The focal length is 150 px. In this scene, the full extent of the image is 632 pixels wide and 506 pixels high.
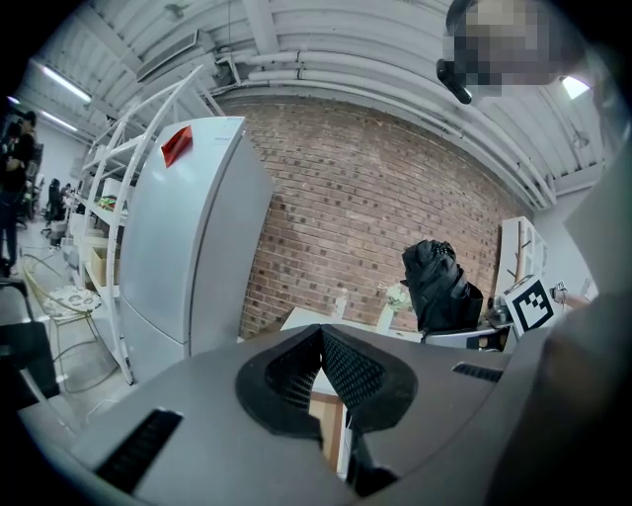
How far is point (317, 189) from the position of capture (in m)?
0.99

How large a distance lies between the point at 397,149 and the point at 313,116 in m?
0.76

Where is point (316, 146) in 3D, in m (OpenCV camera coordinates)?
(-0.013, -0.805, 0.996)

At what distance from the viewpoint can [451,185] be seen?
977 mm

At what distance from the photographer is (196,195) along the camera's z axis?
15.02 inches

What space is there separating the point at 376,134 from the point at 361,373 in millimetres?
1465

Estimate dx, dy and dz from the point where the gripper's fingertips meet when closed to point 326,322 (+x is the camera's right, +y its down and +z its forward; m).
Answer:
(0.042, 0.370, 0.743)

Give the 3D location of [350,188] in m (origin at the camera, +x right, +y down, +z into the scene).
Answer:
(0.222, -0.450, 0.983)

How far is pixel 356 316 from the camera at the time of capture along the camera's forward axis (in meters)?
0.95

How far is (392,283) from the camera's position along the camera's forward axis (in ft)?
3.15

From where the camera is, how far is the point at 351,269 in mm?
966

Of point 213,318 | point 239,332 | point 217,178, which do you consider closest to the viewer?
point 217,178

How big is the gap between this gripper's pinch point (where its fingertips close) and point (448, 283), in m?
0.18

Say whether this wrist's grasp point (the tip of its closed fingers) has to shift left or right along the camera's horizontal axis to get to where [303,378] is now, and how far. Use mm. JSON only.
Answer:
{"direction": "left", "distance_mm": 18}

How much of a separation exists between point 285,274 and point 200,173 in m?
0.73

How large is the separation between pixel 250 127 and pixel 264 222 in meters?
0.91

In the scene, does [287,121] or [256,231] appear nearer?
[256,231]

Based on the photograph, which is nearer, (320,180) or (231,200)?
(231,200)

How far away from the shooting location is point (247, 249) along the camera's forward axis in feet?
2.61

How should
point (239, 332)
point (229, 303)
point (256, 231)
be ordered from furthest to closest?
point (239, 332) → point (256, 231) → point (229, 303)

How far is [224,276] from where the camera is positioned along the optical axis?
2.036 feet

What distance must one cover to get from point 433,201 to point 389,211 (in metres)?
0.42

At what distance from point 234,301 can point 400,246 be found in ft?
3.68

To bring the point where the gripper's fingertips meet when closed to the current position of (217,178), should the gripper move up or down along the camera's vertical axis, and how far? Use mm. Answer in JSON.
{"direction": "up", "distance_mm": 298}

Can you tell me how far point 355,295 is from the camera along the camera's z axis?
0.96m

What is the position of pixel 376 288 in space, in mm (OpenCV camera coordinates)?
(396, 240, 960)

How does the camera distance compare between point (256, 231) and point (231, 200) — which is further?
point (256, 231)
